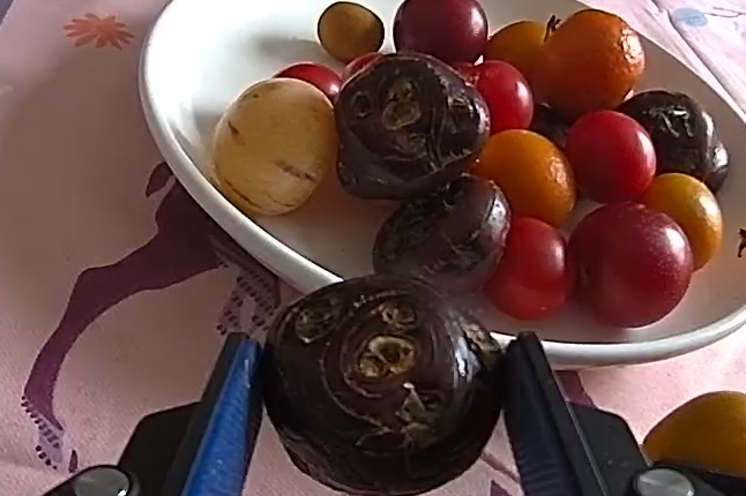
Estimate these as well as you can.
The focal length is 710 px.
Hit the white plate near column 239, row 24 from its right side, as seen in the image: would it move toward the picture's middle? Return JSON.

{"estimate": "no"}

Would the orange near column 714, row 430 get closer to the centre if the camera's view shifted right? Return JSON.

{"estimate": "yes"}

Numbering them 1 and 2 from the right in this photo, which gets number 1, the orange near column 714, row 430 or the pale yellow fruit near column 277, row 140? Return JSON.

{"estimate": "the orange"}

